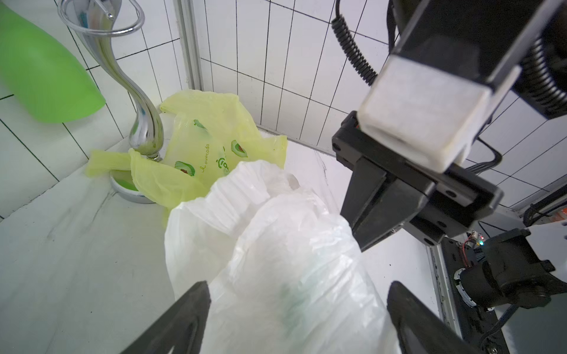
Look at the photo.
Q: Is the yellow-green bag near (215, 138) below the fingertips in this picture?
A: No
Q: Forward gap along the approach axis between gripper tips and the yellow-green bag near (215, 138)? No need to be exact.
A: 0.28 m
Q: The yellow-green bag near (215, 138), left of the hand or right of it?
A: Left
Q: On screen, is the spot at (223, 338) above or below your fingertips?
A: Below
